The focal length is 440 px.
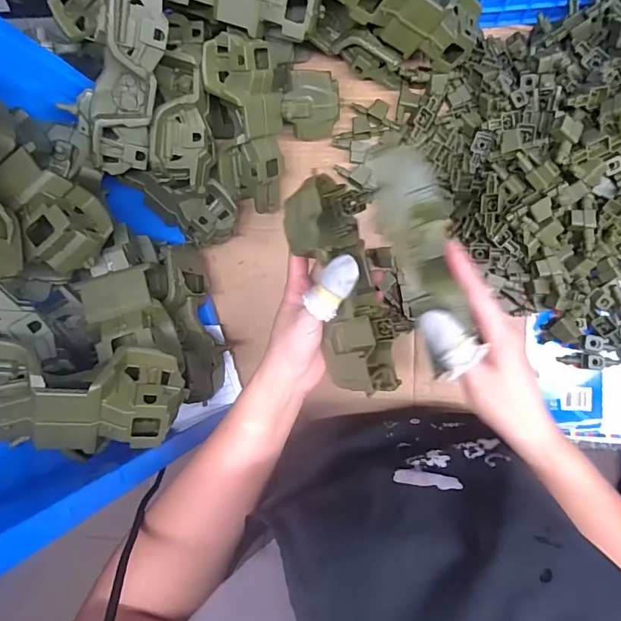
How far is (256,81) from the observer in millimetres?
457

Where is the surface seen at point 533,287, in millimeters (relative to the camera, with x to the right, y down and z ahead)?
(254, -27, 491)

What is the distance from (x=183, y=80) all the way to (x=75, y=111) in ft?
0.371

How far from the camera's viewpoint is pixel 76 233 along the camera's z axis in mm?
394

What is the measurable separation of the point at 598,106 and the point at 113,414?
53.8 centimetres

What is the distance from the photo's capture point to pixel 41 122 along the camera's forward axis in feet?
1.506

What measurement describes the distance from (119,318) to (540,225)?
0.442 m

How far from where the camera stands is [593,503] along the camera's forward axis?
0.945 feet

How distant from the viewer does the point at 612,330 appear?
1.624 feet

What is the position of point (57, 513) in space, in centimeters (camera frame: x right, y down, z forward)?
(-15.1, 12.1, 28.0)

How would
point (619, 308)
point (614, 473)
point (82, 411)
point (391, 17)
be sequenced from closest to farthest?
point (82, 411), point (391, 17), point (619, 308), point (614, 473)

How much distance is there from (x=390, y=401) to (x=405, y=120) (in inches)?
13.80

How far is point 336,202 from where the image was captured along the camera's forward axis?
38.2 centimetres

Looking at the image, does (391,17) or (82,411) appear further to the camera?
(391,17)

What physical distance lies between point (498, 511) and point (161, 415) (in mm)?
249

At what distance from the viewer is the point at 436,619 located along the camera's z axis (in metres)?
0.189

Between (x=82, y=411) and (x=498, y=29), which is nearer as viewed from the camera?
(x=82, y=411)

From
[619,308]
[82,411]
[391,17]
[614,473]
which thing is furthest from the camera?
[614,473]

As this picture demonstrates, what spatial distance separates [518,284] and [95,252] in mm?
449

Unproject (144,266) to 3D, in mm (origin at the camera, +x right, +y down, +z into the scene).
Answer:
(-166, -45, 453)

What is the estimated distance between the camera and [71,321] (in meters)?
0.471

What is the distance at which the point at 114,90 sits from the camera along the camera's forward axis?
1.396 feet

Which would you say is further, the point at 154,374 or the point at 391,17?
the point at 391,17
